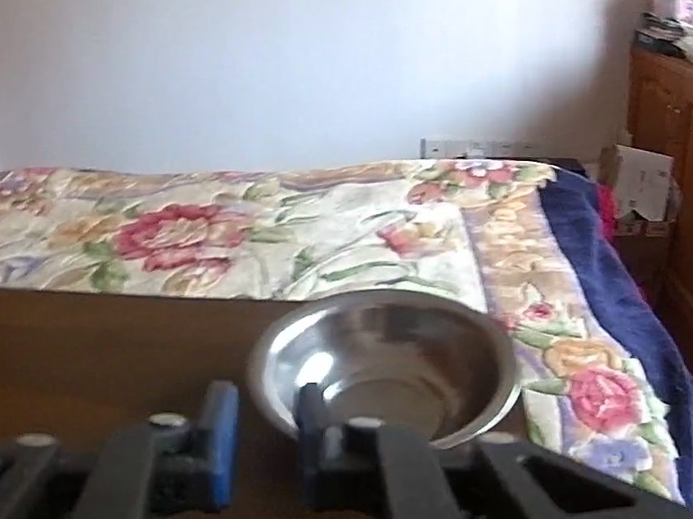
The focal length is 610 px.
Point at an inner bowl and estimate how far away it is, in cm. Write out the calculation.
Position in the image: (417, 360)
Endpoints: (251, 355), (517, 376)
Span in the image = √((517 − 251)² + (376 − 355)²) = 267 px
Actual span ≈ 12.8 cm
Depth = focal length × actual span / span in the image = 610 × 12.8 / 267 = 29.2 cm
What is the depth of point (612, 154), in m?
1.68
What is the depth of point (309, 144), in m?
2.06
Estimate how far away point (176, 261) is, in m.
1.04
